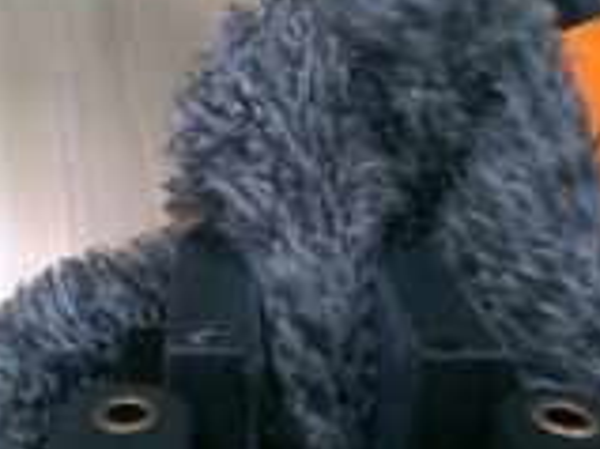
Tell me how far into the scene the spot at pixel (35, 149) sits, measured from the camera.
1: 25.9cm 2: 49.6cm
Answer: 1
Measure how much further back the grey cloth near (360, 126) is relative to the spot at pixel (481, 390).
1: 1.1cm 2: 2.2cm
Answer: 2
What's the straight distance from the grey cloth near (360, 126) over to the spot at pixel (35, 149)?
1: 8.9cm 2: 12.9cm 3: 18.8cm 4: 6.1cm
Answer: 3
which one closer to camera, the spot at pixel (292, 364) or the spot at pixel (216, 24)?
1: the spot at pixel (216, 24) 2: the spot at pixel (292, 364)
Answer: 2
Work out how far the spot at pixel (205, 133) is from the camera's viewpoint.
1: 21.8cm 2: 9.3cm 3: 14.3cm 4: 33.4cm
Answer: 2
